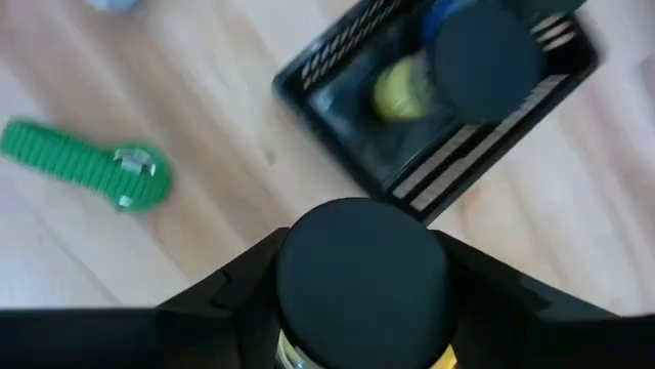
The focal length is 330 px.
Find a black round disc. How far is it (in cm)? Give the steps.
Pixel: (485, 50)
Endpoints: (442, 91), (529, 32)
Size in the image = √((529 − 442)² + (91 − 32)²) = 105 px
Real size ≈ 4.2 cm
Depth = focal length × real size / size in the image = 330 × 4.2 / 105 = 13.2 cm
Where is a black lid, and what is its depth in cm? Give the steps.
Pixel: (366, 318)
Endpoints: (276, 283), (448, 283)
Size in the image = 448 − 276 = 172 px
Real size ≈ 4.2 cm
Depth = focal length × real size / size in the image = 330 × 4.2 / 172 = 8.1 cm
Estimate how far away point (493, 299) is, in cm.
6.8
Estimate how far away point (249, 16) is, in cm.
20.6
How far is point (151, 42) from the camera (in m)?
0.200
